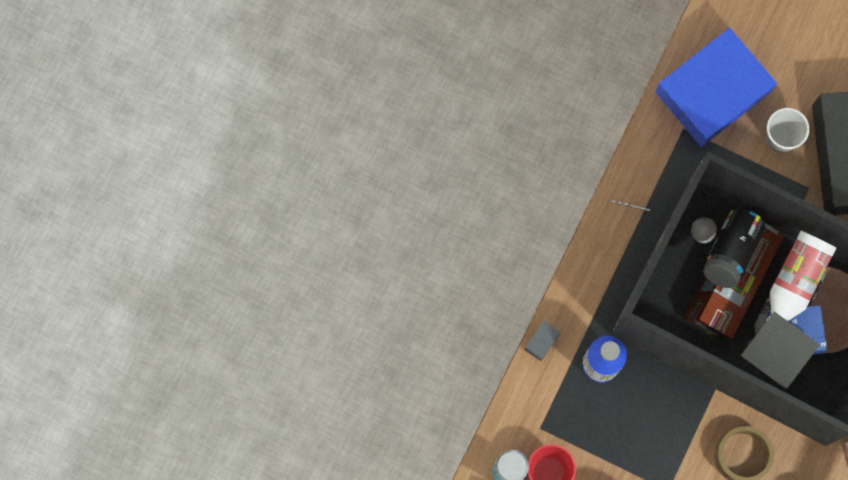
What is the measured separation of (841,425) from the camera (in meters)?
3.384

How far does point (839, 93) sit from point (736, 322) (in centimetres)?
42.4

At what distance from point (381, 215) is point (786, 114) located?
3.669 ft

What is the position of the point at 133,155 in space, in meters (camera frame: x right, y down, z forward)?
(-0.606, -0.176, 4.519)

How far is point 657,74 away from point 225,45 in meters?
1.188

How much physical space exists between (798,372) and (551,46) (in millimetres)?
1315

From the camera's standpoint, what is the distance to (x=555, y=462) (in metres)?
3.587

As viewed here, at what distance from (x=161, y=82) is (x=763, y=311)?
155.1cm

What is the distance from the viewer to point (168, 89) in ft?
14.911

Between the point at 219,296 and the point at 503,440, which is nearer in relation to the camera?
the point at 503,440

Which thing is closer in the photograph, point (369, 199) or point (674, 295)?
point (674, 295)

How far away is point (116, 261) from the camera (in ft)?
14.696

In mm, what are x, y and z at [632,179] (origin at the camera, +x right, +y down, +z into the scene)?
(354, -103, 3677)

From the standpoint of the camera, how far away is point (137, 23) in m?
4.570

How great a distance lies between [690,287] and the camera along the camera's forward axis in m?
3.641

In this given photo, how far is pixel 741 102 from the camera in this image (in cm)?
363.6

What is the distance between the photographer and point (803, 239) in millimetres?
3461

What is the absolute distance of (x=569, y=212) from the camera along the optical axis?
14.773 feet

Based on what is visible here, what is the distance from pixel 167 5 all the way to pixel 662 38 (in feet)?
3.436

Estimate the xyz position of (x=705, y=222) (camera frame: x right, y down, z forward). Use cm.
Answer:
(47.0, -2.9, 362.0)
